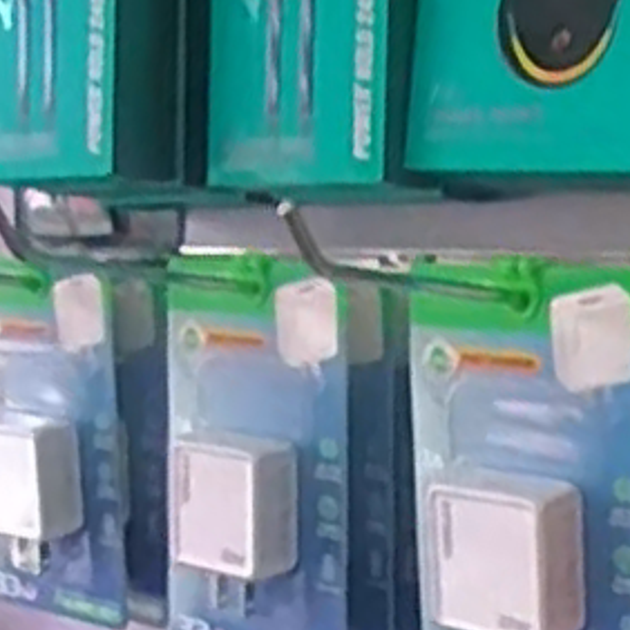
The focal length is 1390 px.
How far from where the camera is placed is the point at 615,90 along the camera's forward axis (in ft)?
1.418

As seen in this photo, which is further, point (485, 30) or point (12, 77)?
point (12, 77)

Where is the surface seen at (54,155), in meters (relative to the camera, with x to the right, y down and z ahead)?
(-0.099, -0.061, 0.531)

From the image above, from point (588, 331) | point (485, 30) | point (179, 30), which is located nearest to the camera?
point (588, 331)

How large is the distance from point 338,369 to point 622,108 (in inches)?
4.94

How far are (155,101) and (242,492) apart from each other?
156 millimetres

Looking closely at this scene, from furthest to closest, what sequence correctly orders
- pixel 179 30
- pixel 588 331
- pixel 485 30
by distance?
pixel 179 30 → pixel 485 30 → pixel 588 331

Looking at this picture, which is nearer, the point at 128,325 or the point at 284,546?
the point at 284,546

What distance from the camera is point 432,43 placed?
474mm

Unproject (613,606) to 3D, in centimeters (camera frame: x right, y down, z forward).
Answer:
(8.7, 8.5, 40.5)

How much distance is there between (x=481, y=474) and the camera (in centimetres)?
42.4

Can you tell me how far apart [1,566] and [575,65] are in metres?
0.327

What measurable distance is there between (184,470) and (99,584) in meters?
0.099

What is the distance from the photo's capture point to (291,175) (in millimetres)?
494

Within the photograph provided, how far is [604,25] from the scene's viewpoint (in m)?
0.437

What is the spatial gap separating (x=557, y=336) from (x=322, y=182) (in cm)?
11.7

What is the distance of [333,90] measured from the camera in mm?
484

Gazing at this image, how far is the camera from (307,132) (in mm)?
491

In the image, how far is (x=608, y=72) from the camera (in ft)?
1.426

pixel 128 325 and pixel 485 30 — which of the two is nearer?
pixel 485 30

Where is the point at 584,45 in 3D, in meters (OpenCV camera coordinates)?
(0.084, -0.084, 0.441)

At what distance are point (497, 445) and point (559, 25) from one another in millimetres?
135

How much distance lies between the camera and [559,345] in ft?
1.340
